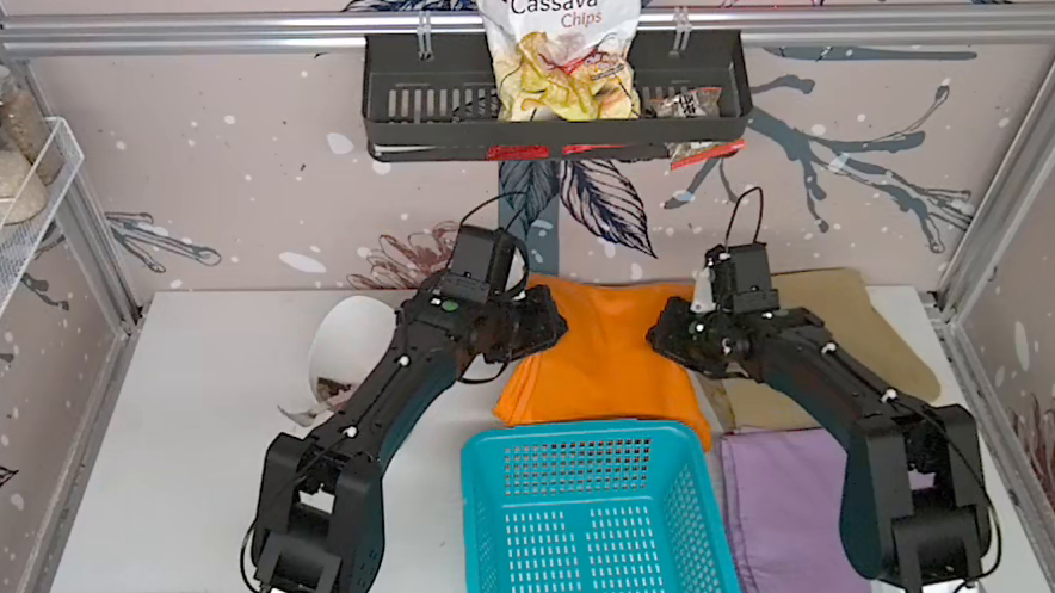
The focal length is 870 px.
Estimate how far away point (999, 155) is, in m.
1.112
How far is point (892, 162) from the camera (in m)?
1.137
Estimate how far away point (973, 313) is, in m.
1.247
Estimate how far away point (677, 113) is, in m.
0.916
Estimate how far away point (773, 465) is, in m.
1.010
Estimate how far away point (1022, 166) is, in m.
1.072
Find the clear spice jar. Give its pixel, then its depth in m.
(28, 124), 0.871 m
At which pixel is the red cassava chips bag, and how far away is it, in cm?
(561, 30), 85.2 cm
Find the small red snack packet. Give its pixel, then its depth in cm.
(725, 148), 91.0 cm
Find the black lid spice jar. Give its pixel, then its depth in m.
(5, 190), 0.844 m
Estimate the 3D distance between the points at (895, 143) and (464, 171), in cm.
56.1
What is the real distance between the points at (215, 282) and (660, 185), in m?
0.641
